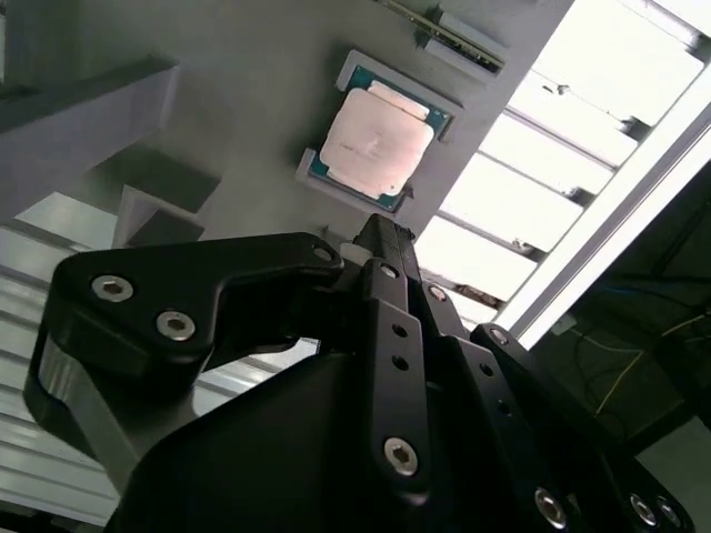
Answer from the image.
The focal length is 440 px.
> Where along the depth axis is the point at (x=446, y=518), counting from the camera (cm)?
approx. 6 centimeters
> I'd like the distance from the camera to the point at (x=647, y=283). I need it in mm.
approx. 1156 millimeters
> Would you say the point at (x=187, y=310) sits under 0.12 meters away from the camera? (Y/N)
Y
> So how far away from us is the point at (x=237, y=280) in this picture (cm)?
approx. 9 centimeters
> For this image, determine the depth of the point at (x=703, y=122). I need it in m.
approx. 0.21 meters
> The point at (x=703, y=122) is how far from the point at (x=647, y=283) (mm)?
approx. 1132 millimeters
